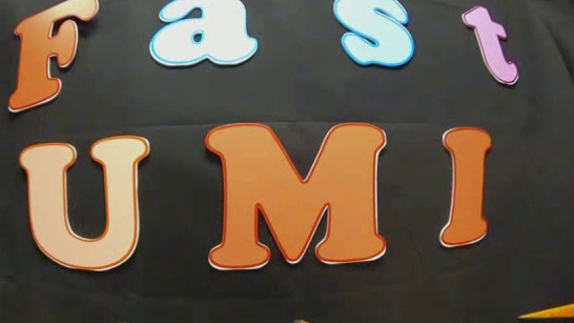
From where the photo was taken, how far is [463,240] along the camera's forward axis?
0.753 m

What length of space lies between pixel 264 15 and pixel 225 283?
730 mm

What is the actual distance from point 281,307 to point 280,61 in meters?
0.622

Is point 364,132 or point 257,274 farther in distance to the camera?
point 364,132

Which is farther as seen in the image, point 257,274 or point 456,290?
point 456,290

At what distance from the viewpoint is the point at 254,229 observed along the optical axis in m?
0.664

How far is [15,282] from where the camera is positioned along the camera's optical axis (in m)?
0.558

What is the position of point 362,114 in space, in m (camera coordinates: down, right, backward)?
(-0.123, 0.175, -0.756)

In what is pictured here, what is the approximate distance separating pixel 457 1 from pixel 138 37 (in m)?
1.012

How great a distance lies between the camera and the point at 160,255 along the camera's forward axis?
62.6cm

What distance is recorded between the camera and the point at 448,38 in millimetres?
861

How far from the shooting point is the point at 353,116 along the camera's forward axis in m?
0.751

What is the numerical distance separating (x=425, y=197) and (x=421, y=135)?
0.540 ft

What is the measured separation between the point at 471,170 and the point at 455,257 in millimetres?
245

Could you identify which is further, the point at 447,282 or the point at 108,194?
the point at 447,282

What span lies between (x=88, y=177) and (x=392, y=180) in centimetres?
67.7

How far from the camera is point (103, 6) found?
0.751m

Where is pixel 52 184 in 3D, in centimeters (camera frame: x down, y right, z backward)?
(5.1, -52.5, -62.2)

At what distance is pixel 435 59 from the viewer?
83.2 cm

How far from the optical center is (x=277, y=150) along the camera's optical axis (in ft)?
2.291

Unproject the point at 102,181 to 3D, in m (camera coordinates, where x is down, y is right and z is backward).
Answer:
(0.045, -0.393, -0.642)
